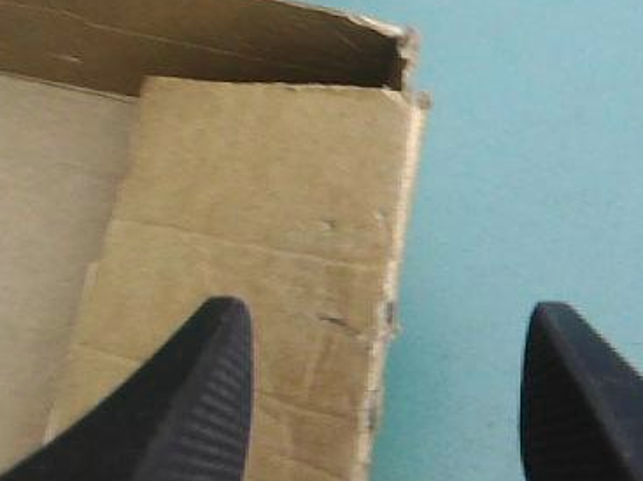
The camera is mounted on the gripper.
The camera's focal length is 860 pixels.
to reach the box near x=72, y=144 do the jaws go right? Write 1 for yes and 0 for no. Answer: 0
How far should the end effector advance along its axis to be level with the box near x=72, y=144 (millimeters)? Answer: 188 mm.
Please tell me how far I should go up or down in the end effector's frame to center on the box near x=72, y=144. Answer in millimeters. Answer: Down: 41 mm.
